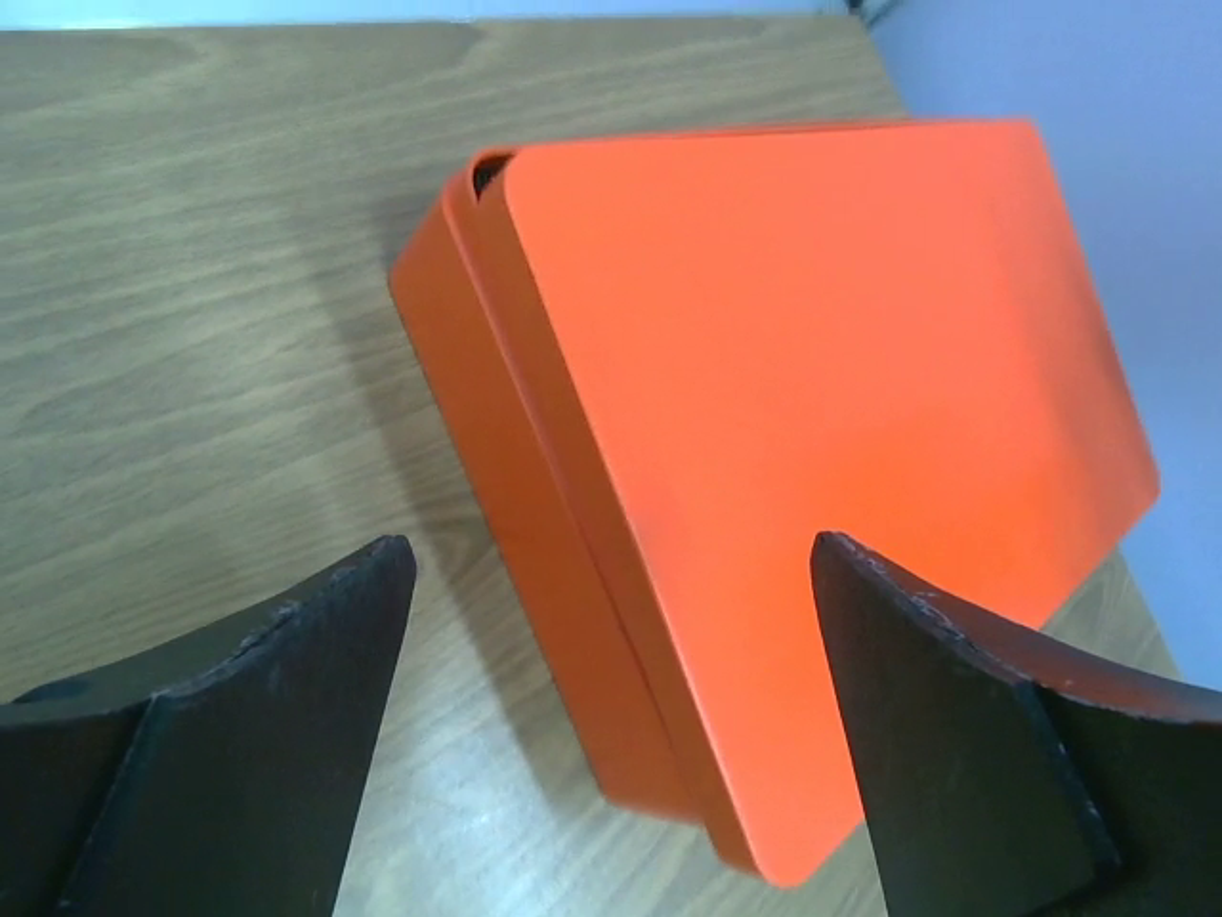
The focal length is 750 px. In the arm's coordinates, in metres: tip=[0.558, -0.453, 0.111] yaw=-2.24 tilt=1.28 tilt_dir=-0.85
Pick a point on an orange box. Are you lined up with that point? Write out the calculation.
Orange box: pixel (707, 352)
Going straight down, the gripper lands at: (446, 613)
Offset right in the picture ~ 0.043 m
Offset up in the picture ~ 0.066 m
Picture right, in the arm's axes = (cos(yaw), sin(yaw)) = (cos(-2.24), sin(-2.24)) = (-0.620, -0.784)
Picture up, in the arm's axes = (-sin(yaw), cos(yaw)) = (0.784, -0.620)
Move = offset right * picture right + offset up * picture up = 0.043 * (-0.620, -0.784) + 0.066 * (0.784, -0.620) = (0.025, -0.075) m
Goal = tip + move = (0.558, -0.453) + (0.025, -0.075) = (0.583, -0.528) m
Distance to move = sqrt(0.025**2 + (-0.075)**2) = 0.079 m
Lined up (within 0.02 m)? 0.079 >= 0.02, so no
